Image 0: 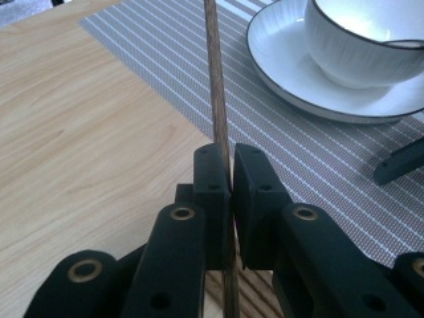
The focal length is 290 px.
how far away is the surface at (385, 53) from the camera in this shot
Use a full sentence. From where the picture was taken, the surface at (385, 53) is about 201 mm away.
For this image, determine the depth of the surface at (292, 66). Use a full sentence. The image puts the surface at (292, 66) at a depth of 282 mm.
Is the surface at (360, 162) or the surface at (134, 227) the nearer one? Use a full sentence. Between the surface at (360, 162) and the surface at (134, 227), the one more in the foreground is the surface at (134, 227).
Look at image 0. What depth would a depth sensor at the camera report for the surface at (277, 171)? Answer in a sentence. The camera's distance to the surface at (277, 171) comes out to 224 mm.
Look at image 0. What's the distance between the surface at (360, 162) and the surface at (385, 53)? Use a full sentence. The estimated distance from the surface at (385, 53) to the surface at (360, 162) is 81 mm.
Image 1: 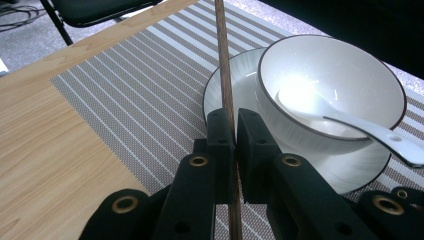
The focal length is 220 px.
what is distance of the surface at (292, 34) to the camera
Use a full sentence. From where the picture was taken, the surface at (292, 34) is about 333 mm away.
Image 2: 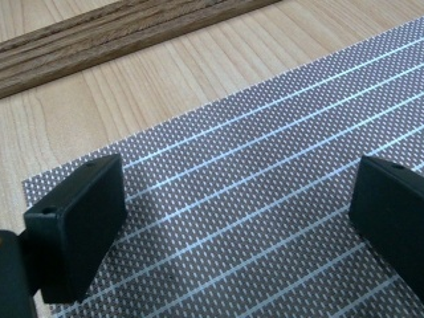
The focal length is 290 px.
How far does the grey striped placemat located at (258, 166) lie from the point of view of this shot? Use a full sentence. Looking through the camera, the grey striped placemat located at (258, 166) is about 110 mm away.
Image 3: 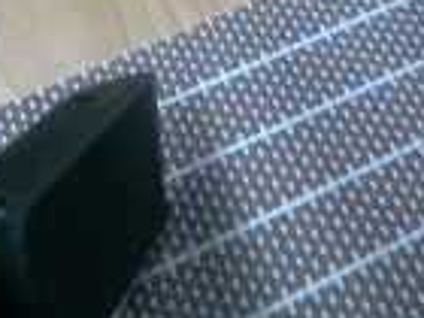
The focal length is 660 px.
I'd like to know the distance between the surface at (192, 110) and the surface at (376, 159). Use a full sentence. A string stretched from the surface at (192, 110) to the surface at (376, 159) would measure 32 mm.
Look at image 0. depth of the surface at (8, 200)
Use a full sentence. The range from the camera to the surface at (8, 200) is 203 mm.
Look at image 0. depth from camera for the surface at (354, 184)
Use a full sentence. As far as I can tell, the surface at (354, 184) is 220 mm from the camera.
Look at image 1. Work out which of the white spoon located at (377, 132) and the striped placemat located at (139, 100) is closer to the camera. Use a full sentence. For the white spoon located at (377, 132) versus the striped placemat located at (139, 100), closer to the camera is the white spoon.
